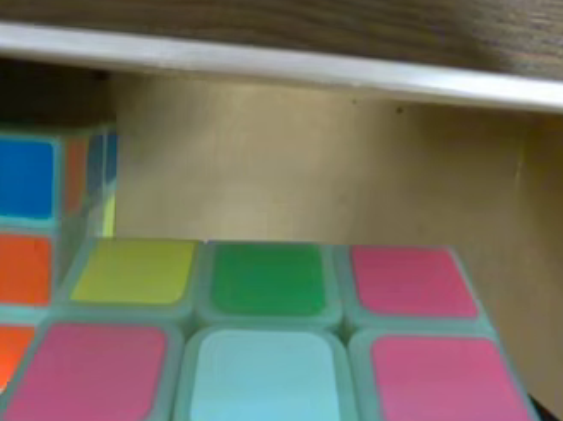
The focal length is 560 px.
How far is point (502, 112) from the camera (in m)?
0.169
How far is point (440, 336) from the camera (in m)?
0.074
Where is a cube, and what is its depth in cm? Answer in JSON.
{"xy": [266, 418], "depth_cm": 6.3}
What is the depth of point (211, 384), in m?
0.066
